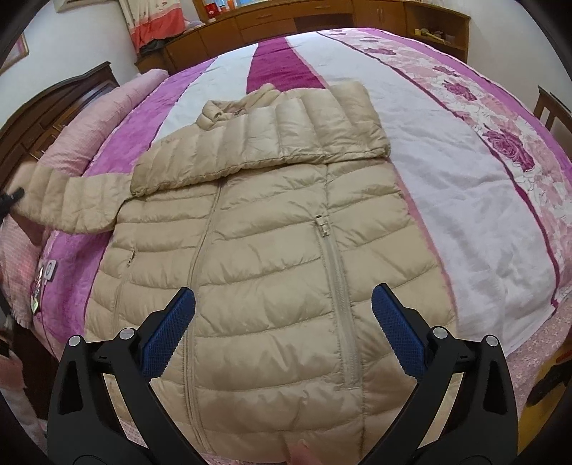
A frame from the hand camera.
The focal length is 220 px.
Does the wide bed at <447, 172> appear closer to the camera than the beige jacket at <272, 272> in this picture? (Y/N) N
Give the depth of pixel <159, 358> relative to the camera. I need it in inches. Around 2.5 in.
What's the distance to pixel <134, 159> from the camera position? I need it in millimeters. Approximately 467 mm.
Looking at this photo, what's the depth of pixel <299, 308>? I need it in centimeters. 16.0 cm, roughly.
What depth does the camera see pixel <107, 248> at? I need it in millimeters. Its depth is about 298 mm.
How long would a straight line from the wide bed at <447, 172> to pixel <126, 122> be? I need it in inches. I'd say 47.6 in.
